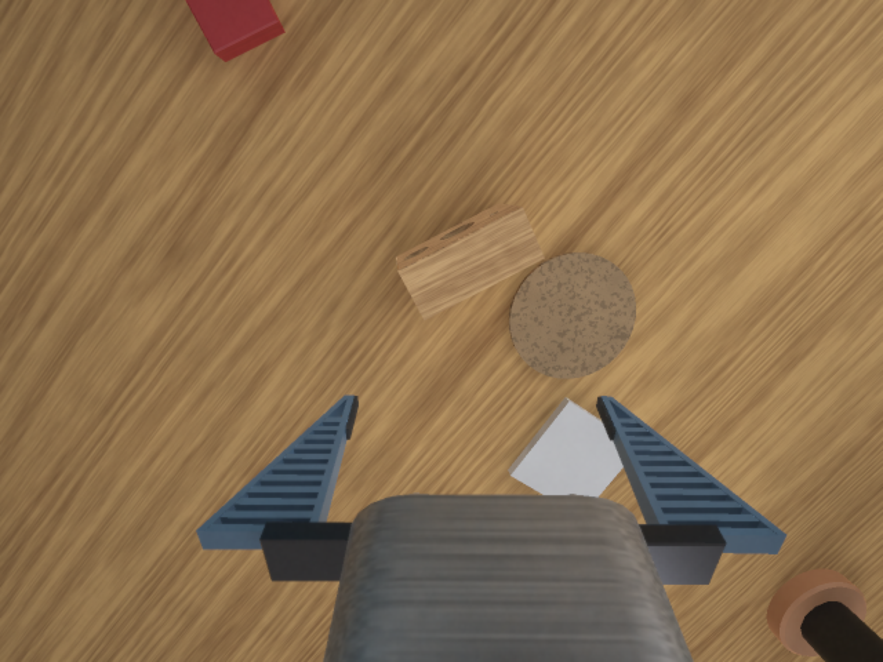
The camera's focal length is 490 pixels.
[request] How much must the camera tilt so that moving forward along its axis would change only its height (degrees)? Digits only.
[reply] 18
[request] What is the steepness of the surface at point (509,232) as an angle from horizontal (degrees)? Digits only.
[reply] 0
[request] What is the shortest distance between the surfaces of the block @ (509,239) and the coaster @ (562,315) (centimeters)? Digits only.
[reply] 2.0
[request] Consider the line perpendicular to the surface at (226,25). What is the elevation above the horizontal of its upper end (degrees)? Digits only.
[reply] 90
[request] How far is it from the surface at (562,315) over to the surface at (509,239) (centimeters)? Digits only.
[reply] 10.3
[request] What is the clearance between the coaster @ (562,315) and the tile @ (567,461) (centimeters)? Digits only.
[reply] 1.7
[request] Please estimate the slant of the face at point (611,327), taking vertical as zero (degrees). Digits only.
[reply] 90
